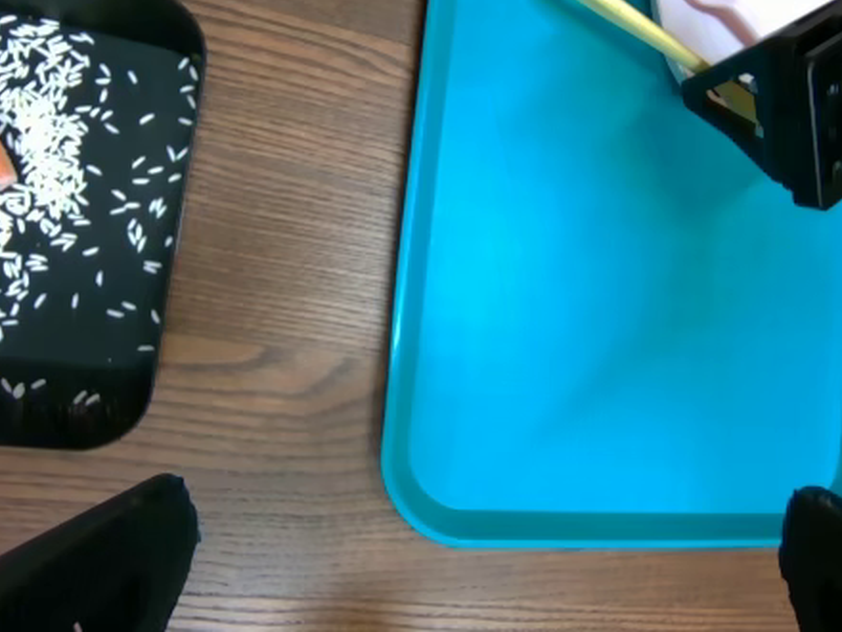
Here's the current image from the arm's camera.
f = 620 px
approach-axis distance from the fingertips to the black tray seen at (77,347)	0.163 m
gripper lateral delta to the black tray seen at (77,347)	Left: 0.183 m
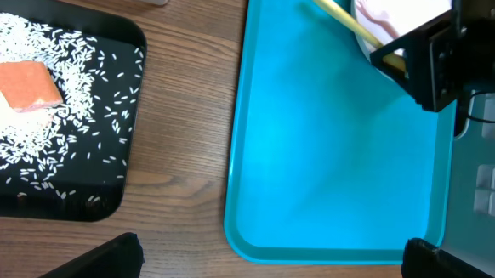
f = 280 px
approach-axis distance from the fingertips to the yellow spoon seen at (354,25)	0.287 m
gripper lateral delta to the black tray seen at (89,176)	Left: 0.183 m
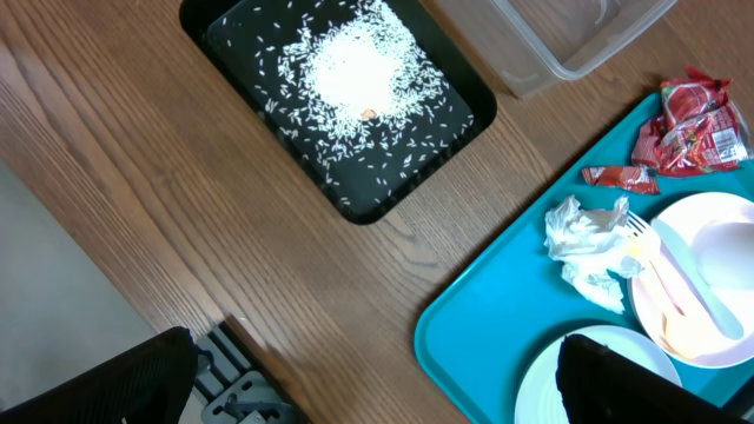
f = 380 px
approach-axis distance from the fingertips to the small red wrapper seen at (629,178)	0.298 m
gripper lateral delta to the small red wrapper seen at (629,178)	Right: 0.260 m
